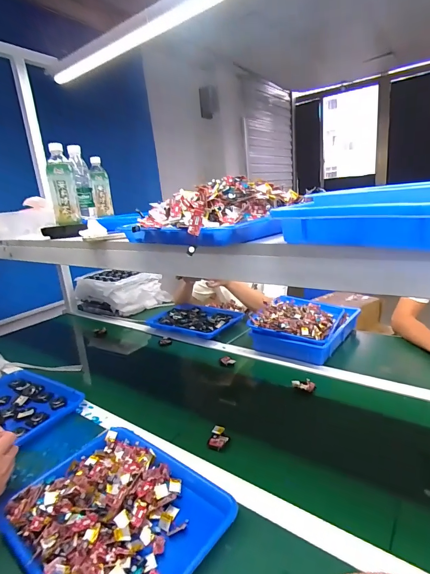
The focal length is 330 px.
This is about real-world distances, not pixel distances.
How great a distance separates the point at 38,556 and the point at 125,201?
1.635 meters

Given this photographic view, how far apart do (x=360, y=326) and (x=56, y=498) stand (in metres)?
2.185

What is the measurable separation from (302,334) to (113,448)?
21.77 inches

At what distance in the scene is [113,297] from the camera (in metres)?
1.360

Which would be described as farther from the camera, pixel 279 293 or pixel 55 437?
pixel 279 293

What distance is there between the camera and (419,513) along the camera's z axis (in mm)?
474

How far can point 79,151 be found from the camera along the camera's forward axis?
2.827 ft

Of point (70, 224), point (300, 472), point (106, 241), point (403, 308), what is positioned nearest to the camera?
point (106, 241)

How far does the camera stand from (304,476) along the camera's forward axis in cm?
70.9

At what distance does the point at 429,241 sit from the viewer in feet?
0.963

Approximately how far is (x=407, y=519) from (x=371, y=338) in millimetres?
651

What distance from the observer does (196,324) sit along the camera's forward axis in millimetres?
1200

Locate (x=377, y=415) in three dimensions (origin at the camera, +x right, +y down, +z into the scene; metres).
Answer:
(0.362, 0.285, 0.739)

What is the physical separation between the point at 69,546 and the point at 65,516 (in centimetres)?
6.3

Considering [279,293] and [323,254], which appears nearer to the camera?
[323,254]

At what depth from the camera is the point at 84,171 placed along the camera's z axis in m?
0.873

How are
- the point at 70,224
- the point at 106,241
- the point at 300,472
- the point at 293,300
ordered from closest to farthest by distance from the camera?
the point at 106,241
the point at 300,472
the point at 70,224
the point at 293,300

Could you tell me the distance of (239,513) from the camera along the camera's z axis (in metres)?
0.491

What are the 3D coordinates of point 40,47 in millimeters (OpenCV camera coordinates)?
(-768, -1051, 1461)

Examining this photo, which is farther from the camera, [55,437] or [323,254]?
[55,437]

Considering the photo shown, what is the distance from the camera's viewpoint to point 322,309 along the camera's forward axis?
114.2 cm

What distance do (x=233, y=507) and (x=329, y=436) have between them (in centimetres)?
34.0

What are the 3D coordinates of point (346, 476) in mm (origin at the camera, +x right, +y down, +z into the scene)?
(283, 407, 717)
